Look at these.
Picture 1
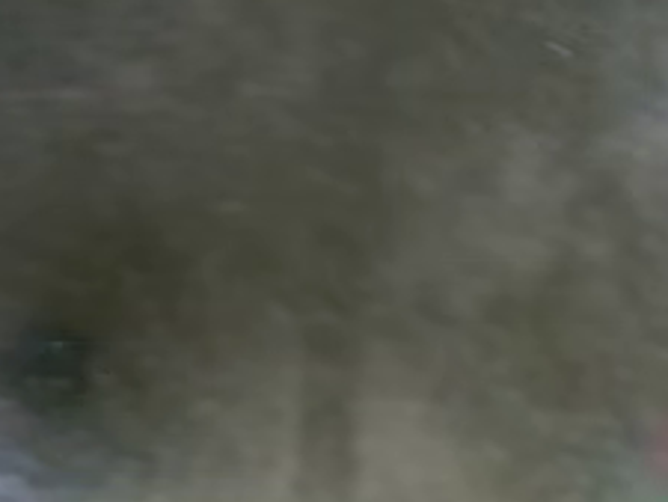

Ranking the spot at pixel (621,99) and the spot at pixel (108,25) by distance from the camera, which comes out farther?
The spot at pixel (621,99).

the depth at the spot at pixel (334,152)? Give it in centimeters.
28.7 cm.

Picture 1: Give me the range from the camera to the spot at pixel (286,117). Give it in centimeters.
28.4 cm.

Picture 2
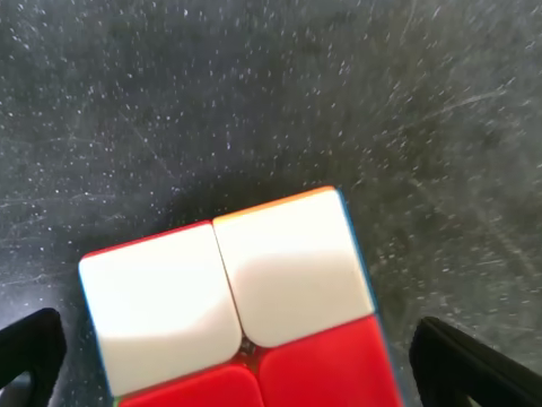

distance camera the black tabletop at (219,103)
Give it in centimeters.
12.3 cm.

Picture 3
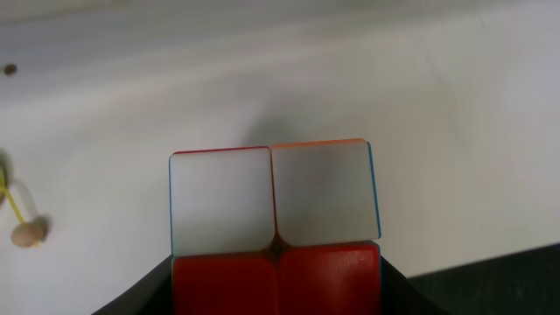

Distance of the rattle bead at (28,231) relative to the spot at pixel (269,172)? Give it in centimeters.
15.3 cm.

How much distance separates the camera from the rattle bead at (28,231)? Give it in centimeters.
15.3 cm.

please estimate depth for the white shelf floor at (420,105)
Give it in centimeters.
17.4 cm.

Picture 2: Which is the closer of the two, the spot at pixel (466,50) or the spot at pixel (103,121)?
The spot at pixel (103,121).

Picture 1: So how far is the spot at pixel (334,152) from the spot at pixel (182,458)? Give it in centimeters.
9.8 cm.

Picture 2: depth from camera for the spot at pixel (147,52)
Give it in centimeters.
12.0 cm.

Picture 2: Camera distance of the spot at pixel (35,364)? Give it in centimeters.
7.8 cm.

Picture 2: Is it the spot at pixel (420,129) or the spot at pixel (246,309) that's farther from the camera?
The spot at pixel (420,129).

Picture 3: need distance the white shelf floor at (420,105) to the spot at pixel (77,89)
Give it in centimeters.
21.3 cm.

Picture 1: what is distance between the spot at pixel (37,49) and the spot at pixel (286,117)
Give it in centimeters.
7.2 cm.

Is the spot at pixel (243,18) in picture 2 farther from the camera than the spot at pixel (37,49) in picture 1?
No.

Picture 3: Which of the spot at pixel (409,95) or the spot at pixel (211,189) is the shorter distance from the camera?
The spot at pixel (211,189).

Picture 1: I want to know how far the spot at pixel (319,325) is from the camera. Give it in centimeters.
27.8 cm.

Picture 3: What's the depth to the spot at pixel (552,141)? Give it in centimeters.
16.7 cm.

